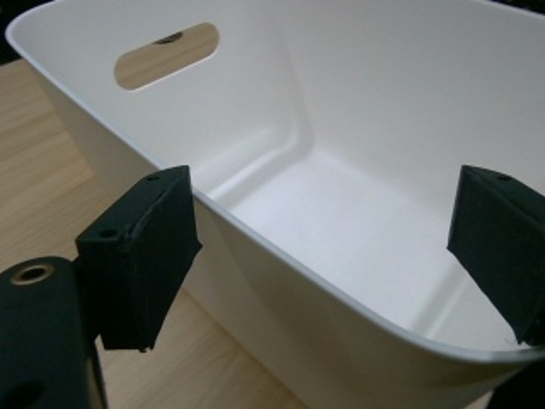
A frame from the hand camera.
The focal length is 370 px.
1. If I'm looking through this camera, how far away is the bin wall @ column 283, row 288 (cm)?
10.4
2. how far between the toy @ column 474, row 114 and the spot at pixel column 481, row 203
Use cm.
toy not found
